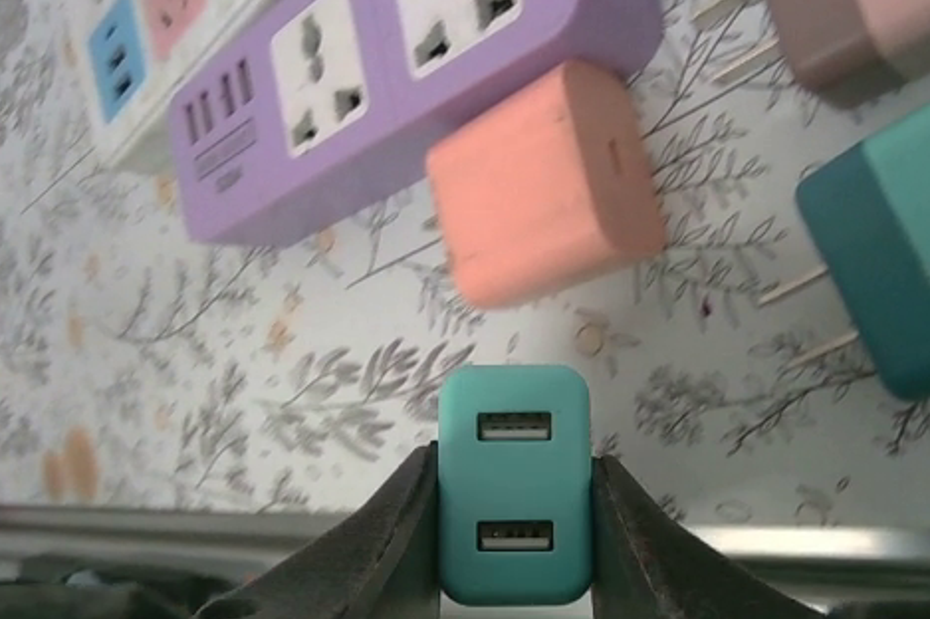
(1) Going by the photo, to move the plug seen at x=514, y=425 to where the teal strip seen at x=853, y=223 is, would you go right or left?
(A) right
(B) left
Solution: A
(2) Is the plug narrow enough for a parallel gripper with a 50 mm stroke?
(A) No
(B) Yes
Solution: B
(3) Does the plug need to move down or up in the image so that it reaches the teal strip?
(A) down
(B) up
Solution: B
